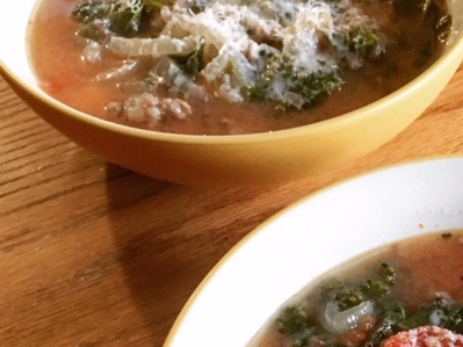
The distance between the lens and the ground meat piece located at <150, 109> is 370 mm.
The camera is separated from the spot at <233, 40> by 384 mm.
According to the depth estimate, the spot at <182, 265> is 362 mm from the camera.
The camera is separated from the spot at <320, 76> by 390 mm.
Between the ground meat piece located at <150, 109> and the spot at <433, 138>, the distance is 91 mm.
